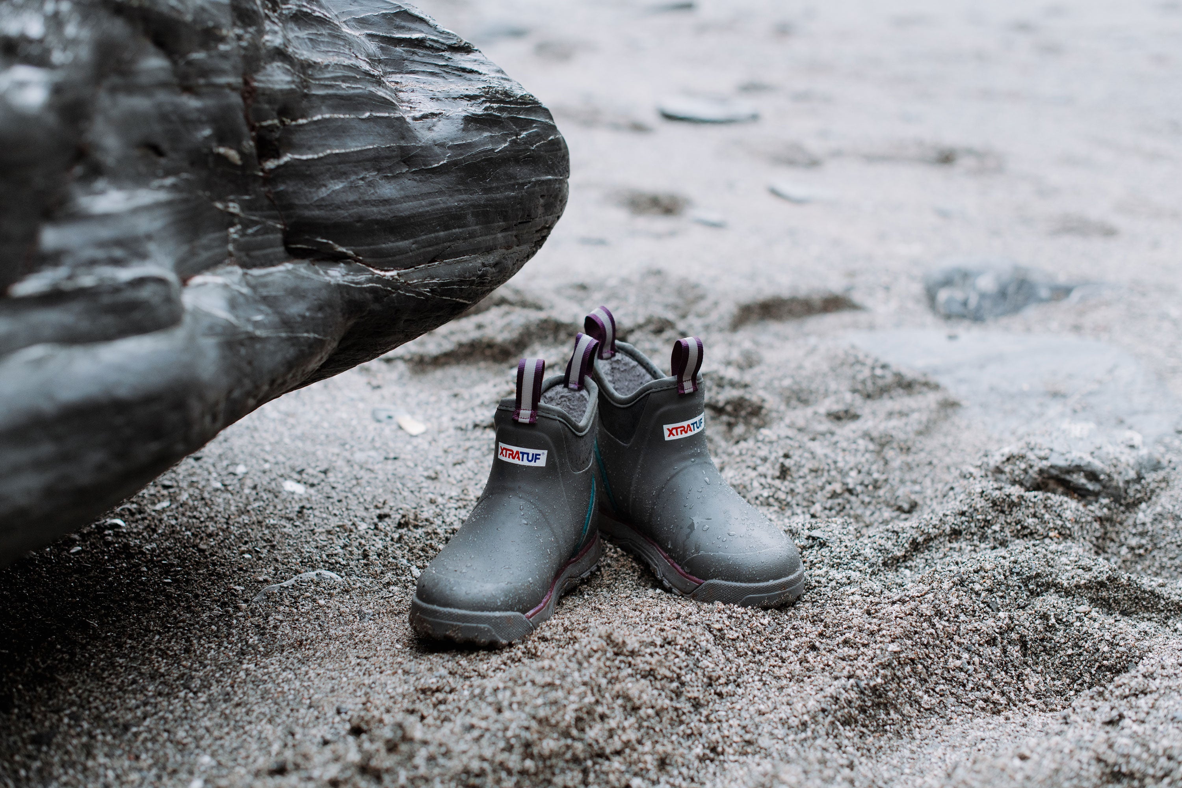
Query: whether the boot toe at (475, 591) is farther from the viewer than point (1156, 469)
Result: No.
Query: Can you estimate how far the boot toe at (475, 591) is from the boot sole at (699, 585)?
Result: 14.7 centimeters.
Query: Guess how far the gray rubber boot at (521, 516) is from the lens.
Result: 65.5 centimeters.
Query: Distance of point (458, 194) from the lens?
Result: 63.2 centimeters.
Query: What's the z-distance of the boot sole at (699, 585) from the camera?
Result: 66.3 centimeters.
